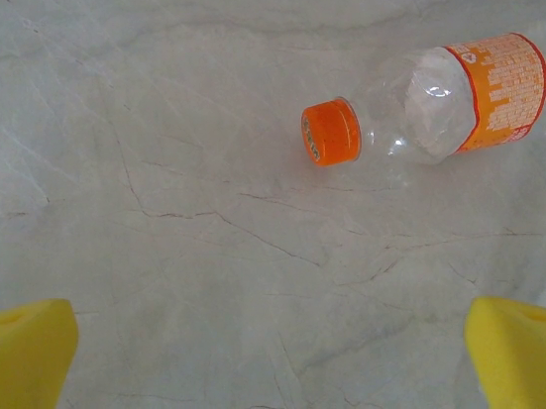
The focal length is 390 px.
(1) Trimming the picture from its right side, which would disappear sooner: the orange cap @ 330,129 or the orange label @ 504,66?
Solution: the orange label
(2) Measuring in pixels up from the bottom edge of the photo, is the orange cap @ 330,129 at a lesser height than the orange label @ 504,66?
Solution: yes
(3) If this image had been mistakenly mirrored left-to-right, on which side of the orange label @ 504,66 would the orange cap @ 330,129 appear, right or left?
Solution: right
